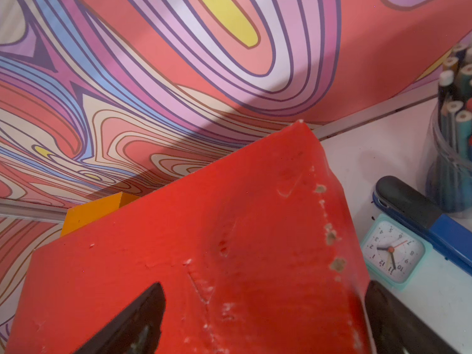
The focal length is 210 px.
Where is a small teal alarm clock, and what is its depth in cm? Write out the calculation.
Location: (394, 250)
Endpoints: (376, 274), (407, 229)
Span in the image = sqrt((407 - 376)**2 + (274 - 229)**2) = 55 px
Real span ~ 6.2 cm
Depth = focal length * real span / span in the image = 210 * 6.2 / 55 = 23.7 cm
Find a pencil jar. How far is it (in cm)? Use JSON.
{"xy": [470, 190], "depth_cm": 16.9}
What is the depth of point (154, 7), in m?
0.214
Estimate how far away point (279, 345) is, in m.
0.100
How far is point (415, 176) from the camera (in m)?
0.279
